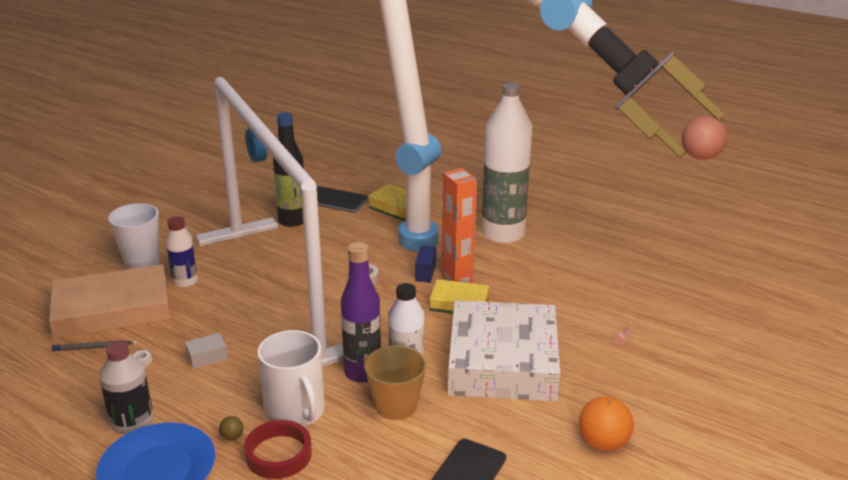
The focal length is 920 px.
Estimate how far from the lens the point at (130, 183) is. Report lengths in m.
2.03 metres.

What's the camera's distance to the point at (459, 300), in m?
1.60 metres.

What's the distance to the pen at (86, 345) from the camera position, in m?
1.52 metres.

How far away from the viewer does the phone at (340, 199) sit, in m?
1.95 metres.

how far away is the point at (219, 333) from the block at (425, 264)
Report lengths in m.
0.39 metres.

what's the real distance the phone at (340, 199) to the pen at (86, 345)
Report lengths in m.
0.63 metres.

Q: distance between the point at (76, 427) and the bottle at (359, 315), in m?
0.45 metres.

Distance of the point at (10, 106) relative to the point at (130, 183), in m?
0.61 metres.

